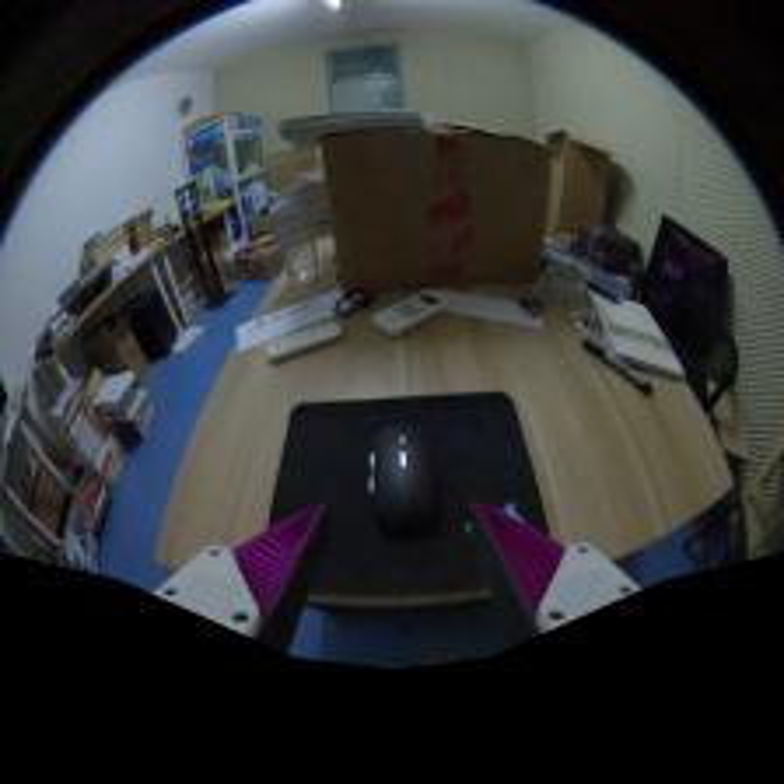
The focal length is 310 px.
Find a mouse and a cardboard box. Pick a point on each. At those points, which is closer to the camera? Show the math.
Mouse: at (400, 460), depth ≈ 25.8 cm
Cardboard box: at (411, 208), depth ≈ 44.0 cm
Comparison: 25.8 < 44.0
Closer: mouse
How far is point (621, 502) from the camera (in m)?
0.238
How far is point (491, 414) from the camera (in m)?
0.330
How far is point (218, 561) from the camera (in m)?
0.084
